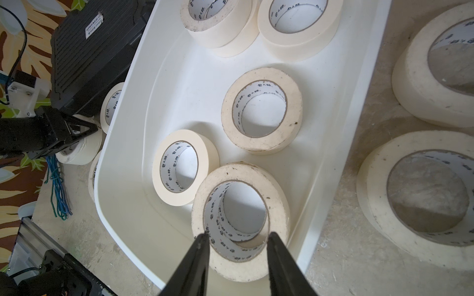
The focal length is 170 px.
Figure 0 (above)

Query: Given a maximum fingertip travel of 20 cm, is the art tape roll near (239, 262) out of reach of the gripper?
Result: No
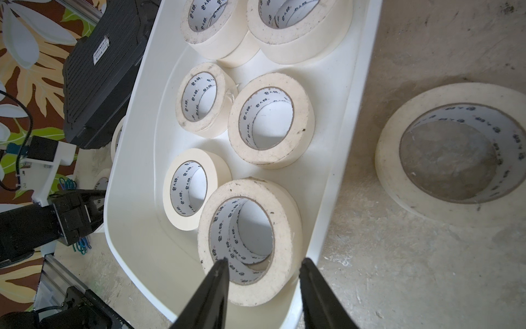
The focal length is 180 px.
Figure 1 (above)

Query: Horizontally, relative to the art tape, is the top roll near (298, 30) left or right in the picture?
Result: Left
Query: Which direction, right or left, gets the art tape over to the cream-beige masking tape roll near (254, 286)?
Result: Left
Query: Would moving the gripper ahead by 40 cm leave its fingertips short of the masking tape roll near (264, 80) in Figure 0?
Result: No
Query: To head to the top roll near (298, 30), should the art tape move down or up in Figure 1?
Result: Up
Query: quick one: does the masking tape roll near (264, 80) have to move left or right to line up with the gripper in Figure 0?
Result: Left
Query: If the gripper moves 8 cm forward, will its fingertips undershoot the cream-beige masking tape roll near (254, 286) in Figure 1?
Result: No
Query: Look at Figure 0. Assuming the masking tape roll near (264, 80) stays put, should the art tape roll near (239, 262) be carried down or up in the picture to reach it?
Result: Up
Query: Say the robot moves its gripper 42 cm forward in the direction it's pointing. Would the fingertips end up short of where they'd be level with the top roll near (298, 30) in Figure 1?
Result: No
